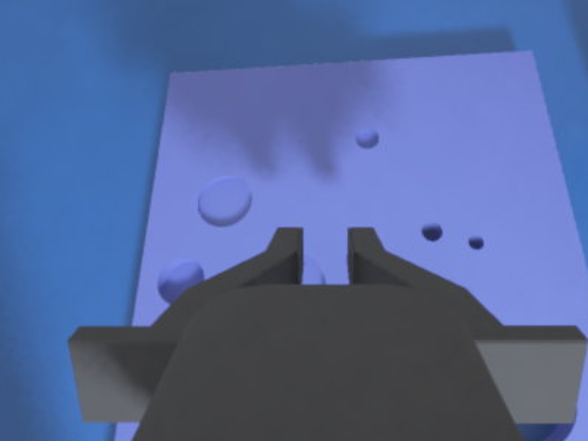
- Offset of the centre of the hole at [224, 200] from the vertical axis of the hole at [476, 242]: 112 mm
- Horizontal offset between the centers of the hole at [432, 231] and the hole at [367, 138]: 53 mm
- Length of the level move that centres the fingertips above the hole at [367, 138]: 64 mm
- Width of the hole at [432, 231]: 9 mm
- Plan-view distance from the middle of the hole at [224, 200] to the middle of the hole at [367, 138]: 73 mm
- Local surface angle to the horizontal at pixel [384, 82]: 0 deg
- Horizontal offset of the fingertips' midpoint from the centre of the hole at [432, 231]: 46 mm
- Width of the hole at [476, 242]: 6 mm
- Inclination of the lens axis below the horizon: 69 deg
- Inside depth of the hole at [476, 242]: 8 mm
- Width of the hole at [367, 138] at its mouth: 11 mm
